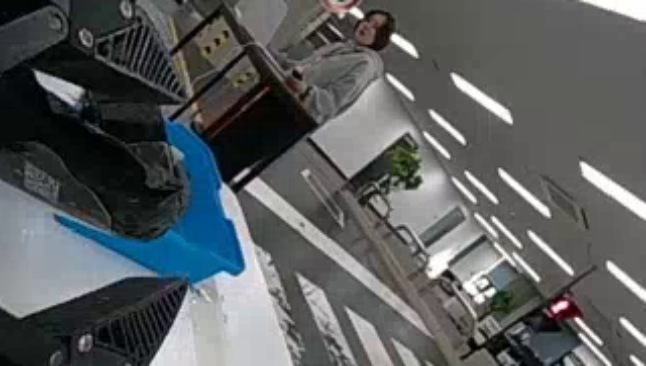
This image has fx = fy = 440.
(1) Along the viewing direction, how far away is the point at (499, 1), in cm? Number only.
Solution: 395.9
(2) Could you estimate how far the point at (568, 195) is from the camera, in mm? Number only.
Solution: 5361
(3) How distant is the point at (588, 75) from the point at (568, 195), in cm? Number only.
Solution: 234.7
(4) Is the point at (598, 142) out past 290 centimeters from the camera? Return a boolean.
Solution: True
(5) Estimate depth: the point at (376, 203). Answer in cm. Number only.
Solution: 714.2
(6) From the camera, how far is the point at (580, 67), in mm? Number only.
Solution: 3484
